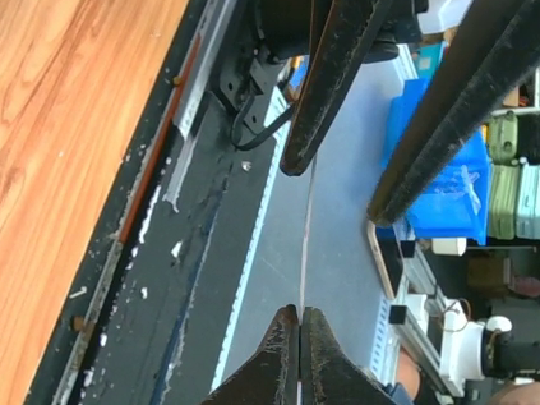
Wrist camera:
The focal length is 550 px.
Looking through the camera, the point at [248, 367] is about 9.6 centimeters away.
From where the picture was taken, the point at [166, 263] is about 38.4 centimeters away.
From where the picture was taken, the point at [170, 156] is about 39.4 centimeters away.
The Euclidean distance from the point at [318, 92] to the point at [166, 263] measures 28.7 centimeters.
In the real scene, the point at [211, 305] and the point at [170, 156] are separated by 11.6 centimeters, point to point.
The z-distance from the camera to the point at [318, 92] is 11.7 centimeters.
